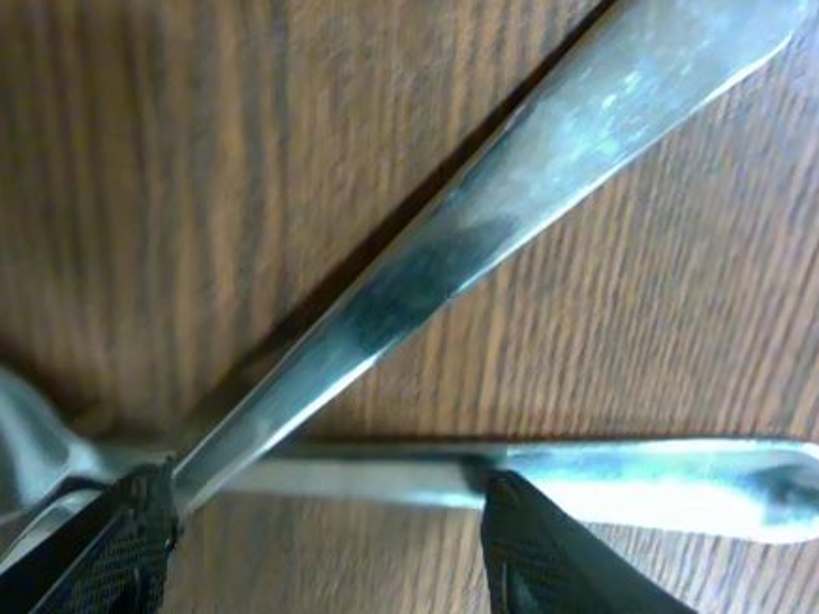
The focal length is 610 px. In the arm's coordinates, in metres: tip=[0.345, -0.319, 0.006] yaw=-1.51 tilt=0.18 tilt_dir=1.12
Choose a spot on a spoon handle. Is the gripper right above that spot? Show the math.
Spoon handle: pixel (709, 14)
Going straight down, the gripper lands at: (332, 447)
Error right in the image ~ 0.047 m
Error up in the image ~ 0.070 m
Image right, in the arm's axes = (cos(yaw), sin(yaw)) = (cos(-1.51), sin(-1.51)) = (0.061, -0.998)
Image up, in the arm's axes = (-sin(yaw), cos(yaw)) = (0.998, 0.061)
Move = error right * image right + error up * image up = 0.047 * (0.061, -0.998) + 0.070 * (0.998, 0.061) = (0.073, -0.043) m
New position = tip + move = (0.345, -0.319) + (0.073, -0.043) = (0.418, -0.362) m
Length of the move = sqrt(0.073**2 + (-0.043)**2) = 0.085 m
Lined up (within 0.02 m)? 0.085 >= 0.02, so no
